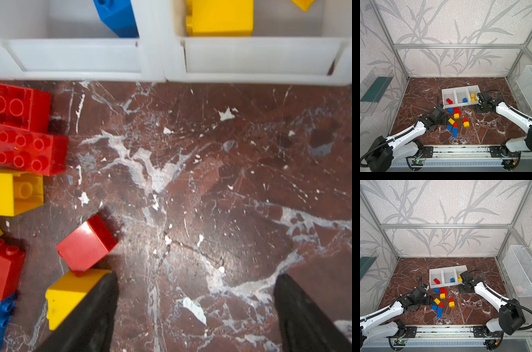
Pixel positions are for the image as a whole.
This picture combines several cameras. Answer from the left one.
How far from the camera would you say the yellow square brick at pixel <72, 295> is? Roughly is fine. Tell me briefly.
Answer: It's about 18 centimeters away.
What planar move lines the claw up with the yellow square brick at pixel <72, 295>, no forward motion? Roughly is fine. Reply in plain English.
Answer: 9 centimeters left and 9 centimeters down to line up with the yellow square brick at pixel <72, 295>.
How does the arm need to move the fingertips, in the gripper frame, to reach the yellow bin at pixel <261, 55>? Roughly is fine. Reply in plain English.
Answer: 4 centimeters right, 7 centimeters up and 9 centimeters forward in the hand's frame.
